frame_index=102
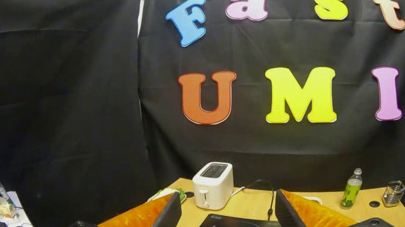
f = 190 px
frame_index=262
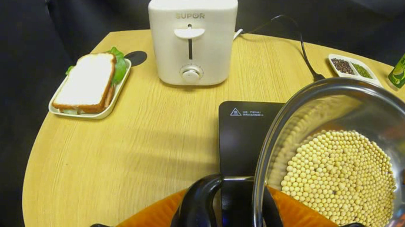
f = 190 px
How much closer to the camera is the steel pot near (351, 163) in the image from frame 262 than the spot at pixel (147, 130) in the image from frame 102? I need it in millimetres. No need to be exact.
946
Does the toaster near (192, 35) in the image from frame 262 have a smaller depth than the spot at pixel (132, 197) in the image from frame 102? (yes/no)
Yes
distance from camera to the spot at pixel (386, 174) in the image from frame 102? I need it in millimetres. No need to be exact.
560
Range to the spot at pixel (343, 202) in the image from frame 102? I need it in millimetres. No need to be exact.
477
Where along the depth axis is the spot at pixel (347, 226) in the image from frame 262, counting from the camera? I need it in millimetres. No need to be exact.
52
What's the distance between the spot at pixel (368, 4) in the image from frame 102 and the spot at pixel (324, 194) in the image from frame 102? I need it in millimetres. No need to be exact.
1135
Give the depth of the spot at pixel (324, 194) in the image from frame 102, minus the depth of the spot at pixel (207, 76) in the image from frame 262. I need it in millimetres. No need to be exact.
336
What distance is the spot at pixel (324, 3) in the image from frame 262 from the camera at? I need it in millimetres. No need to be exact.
369
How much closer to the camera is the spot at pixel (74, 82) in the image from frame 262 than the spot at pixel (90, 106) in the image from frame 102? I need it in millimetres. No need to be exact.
582
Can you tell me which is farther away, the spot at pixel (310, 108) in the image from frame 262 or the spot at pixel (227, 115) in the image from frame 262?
spot at pixel (227, 115) in the image from frame 262
